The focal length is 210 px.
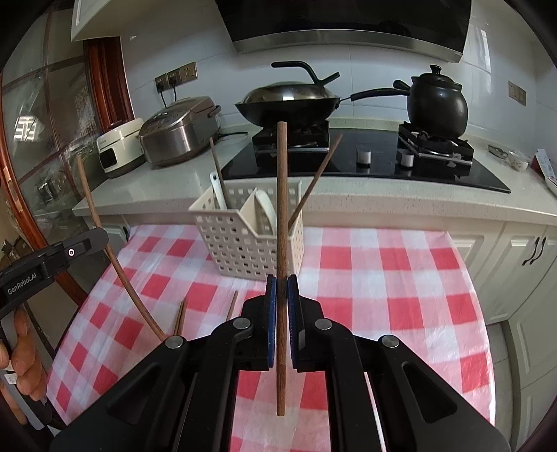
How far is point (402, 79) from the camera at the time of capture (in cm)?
61.6

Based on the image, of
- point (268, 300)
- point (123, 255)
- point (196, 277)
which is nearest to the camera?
point (268, 300)

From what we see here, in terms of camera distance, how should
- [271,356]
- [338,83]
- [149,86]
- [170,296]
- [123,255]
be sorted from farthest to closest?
[149,86] > [338,83] > [123,255] > [170,296] > [271,356]

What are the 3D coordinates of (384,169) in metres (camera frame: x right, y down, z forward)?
(0.231, -0.135, 0.421)

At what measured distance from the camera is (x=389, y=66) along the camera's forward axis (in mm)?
596

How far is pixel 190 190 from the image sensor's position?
1.551ft

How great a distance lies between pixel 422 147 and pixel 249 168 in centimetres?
47.8

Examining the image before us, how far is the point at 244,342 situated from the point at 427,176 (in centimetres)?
49.1

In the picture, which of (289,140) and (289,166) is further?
(289,140)

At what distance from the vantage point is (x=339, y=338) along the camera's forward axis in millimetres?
71

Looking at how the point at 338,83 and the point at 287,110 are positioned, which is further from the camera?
the point at 338,83

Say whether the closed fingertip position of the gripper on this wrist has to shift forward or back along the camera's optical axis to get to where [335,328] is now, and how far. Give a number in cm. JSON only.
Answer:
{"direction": "back", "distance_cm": 5.3}

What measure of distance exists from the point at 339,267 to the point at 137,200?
0.539 m

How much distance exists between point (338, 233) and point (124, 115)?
1291mm

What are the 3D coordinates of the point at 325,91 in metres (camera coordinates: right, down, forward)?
(0.125, -0.376, 0.488)

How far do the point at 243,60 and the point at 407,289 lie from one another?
989 millimetres

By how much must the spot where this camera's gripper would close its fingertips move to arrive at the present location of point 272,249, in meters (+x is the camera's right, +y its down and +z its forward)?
(-0.011, -0.009, 0.167)

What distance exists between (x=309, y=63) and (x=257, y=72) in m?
0.224

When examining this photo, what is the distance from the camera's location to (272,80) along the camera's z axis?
0.749 m

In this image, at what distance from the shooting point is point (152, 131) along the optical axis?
1.871 feet

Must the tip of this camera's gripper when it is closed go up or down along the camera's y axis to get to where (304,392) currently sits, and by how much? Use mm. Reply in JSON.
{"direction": "down", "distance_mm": 163}

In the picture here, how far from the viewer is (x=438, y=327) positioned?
231 millimetres

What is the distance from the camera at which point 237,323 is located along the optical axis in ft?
0.261

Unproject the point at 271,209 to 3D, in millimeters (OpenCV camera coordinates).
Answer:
(-12, -31, 328)

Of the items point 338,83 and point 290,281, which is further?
point 338,83

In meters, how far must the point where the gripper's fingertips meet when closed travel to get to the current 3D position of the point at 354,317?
0.207

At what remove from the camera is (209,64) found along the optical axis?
72.2 cm
